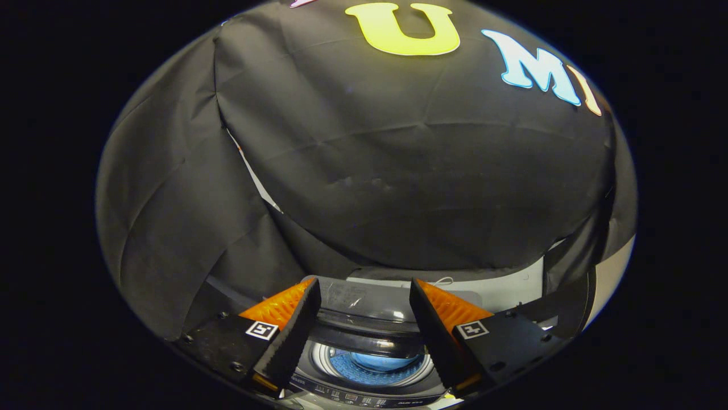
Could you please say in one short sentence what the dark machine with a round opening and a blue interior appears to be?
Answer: It appears to be a top-loading washing machine.
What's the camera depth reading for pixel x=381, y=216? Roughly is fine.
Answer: ~70 cm.
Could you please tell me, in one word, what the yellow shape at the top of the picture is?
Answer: Letter
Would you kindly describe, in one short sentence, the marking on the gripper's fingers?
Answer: Each finger has a square black-and-white marker on it.
